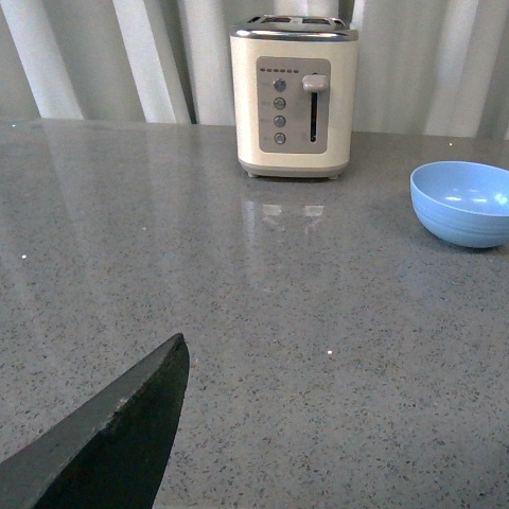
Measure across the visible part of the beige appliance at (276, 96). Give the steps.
True size ≈ 14.2 cm
Opposite edges: (234, 96), (353, 96)
Size in pixels = 353 − 234 = 119 px
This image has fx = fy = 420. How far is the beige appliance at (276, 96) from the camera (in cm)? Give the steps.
Depth = focal length × true size / size in pixels = 420 × 14.2 / 119 = 50.1 cm
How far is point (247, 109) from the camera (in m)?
0.506
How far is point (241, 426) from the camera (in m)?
0.251
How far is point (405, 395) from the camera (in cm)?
27.5
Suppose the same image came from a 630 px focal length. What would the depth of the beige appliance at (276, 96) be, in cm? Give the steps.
Depth = focal length × true size / size in pixels = 630 × 14.2 / 119 = 75.2 cm
